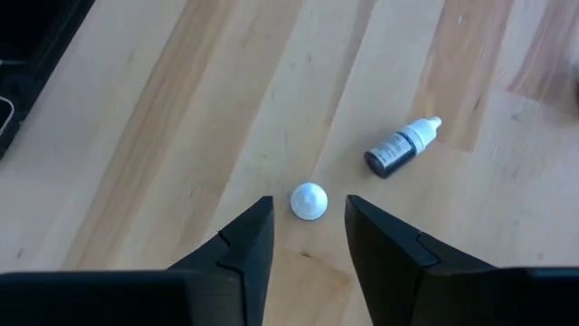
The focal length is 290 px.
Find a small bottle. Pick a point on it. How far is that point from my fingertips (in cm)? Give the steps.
Where the fingertips would meet: pixel (315, 212), depth ≈ 10.9 cm
Small bottle: pixel (407, 143), depth ≈ 16.2 cm
Forward = object depth - fingertip depth = 16.2 - 10.9 = 5.3 cm
Right of the fingertips ≈ 5.6 cm
Down from the fingertips ≈ -2.9 cm
Total distance = √(forward² + right² + down²) = √(5.3² + 5.6² + (-2.9)²) = 8.2 cm
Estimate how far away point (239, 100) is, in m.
0.186
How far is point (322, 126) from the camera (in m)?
0.181
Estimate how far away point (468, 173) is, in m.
0.173
